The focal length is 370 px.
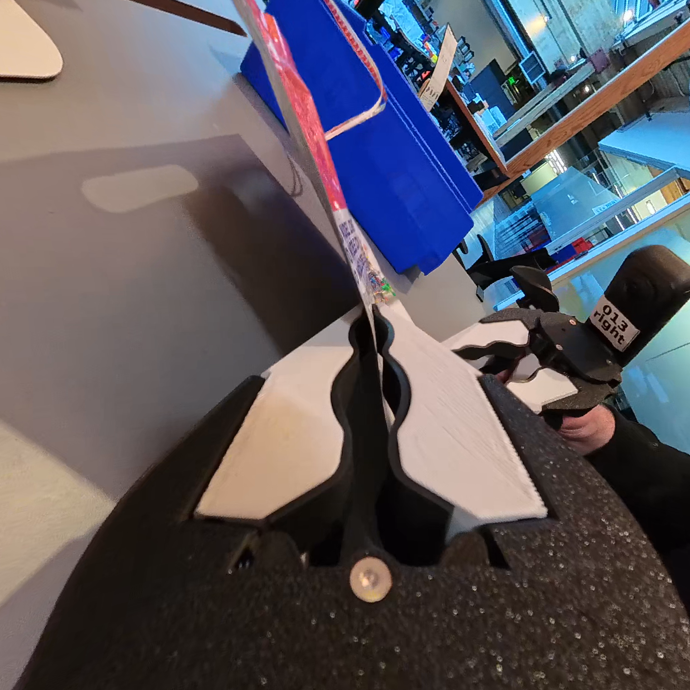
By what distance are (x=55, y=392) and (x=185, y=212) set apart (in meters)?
0.133

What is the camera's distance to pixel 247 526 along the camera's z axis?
0.064 m

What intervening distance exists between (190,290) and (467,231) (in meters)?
0.271

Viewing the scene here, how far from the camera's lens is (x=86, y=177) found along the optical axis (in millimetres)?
198

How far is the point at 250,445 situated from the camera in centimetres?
7.8

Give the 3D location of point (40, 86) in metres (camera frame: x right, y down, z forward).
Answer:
(-0.155, -0.134, 0.205)

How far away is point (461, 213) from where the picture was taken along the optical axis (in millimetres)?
351

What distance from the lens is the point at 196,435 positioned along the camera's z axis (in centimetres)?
8.2

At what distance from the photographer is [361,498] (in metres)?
0.219

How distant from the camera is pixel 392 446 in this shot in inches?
3.04

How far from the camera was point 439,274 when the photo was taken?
0.530 m

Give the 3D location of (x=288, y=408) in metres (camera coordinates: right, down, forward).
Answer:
(-0.012, 0.015, 0.087)

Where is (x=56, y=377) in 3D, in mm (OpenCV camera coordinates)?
(-106, 12, 147)

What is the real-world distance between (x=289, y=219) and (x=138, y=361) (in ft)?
0.614

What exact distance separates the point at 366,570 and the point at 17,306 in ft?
0.542

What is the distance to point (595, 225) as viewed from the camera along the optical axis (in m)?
4.340

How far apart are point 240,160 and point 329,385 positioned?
27.6 cm
